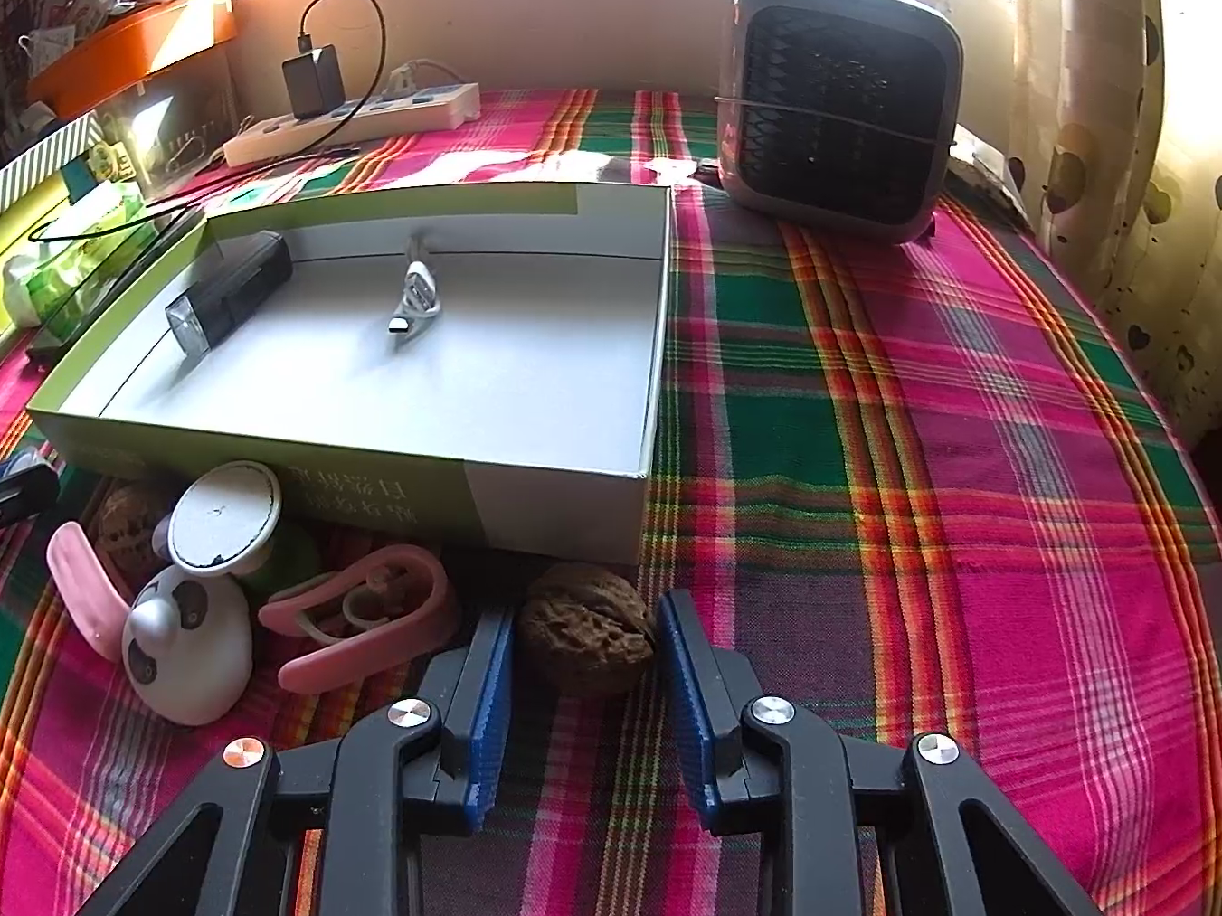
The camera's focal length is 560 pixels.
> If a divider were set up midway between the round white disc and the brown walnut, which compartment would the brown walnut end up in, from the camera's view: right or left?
Right
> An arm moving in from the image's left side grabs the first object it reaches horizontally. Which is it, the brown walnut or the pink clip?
The pink clip
